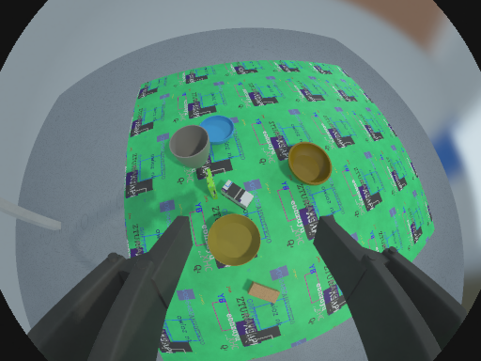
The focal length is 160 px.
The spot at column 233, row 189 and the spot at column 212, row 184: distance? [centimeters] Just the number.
5
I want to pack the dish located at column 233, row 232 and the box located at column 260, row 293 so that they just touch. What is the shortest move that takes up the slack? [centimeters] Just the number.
5
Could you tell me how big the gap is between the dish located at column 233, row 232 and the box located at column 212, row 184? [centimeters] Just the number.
5
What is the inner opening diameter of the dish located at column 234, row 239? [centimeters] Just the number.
10
